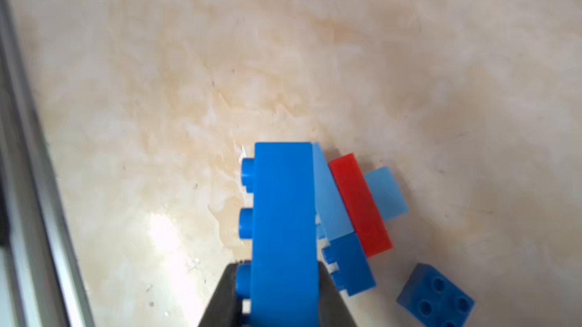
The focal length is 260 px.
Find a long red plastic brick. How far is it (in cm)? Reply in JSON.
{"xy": [371, 232], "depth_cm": 17.8}
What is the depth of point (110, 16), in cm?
31.1
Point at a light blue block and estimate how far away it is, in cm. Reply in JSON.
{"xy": [382, 184], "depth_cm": 18.8}
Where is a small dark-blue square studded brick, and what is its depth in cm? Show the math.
Location: (432, 297)
Endpoints: (421, 321), (452, 283)
Size in the image = √((452 − 421)² + (321 − 283)²) = 49 px
Actual size ≈ 3.1 cm
Distance = focal length × actual size ÷ size in the image = 260 × 3.1 ÷ 49 = 16.4 cm
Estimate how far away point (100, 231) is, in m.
0.227
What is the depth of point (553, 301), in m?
0.181
